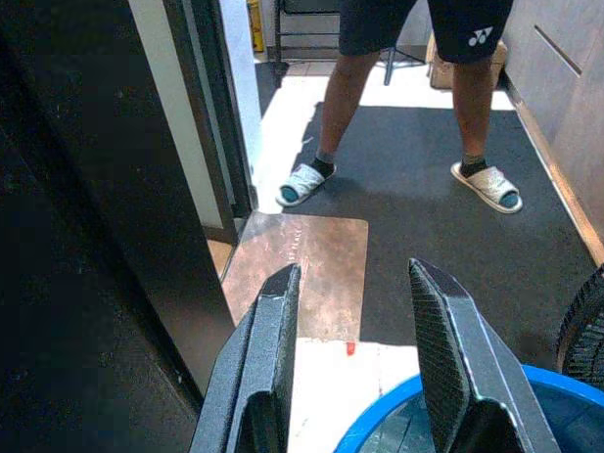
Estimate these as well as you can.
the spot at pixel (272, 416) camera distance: 70 mm
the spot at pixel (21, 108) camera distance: 157 mm
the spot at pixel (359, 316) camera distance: 960 mm
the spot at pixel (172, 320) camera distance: 299 mm
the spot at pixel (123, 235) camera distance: 228 mm
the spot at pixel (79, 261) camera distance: 189 mm
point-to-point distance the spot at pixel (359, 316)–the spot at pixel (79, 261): 834 mm
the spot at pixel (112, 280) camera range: 222 mm
